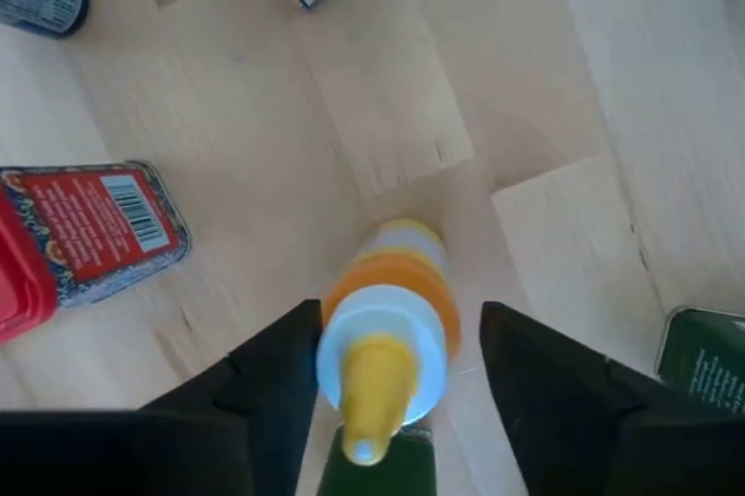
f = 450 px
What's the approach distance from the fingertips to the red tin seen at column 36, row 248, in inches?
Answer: 0.6 inches
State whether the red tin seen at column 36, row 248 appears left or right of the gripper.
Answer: Left
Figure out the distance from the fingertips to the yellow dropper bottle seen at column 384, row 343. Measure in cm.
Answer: 2.6 centimeters
